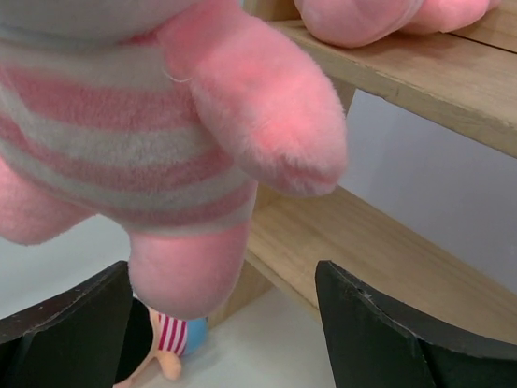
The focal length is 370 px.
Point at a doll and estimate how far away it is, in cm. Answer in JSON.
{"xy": [344, 20], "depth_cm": 22.9}
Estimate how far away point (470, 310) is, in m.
0.370
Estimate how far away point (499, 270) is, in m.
0.559
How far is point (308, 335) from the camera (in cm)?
57.5
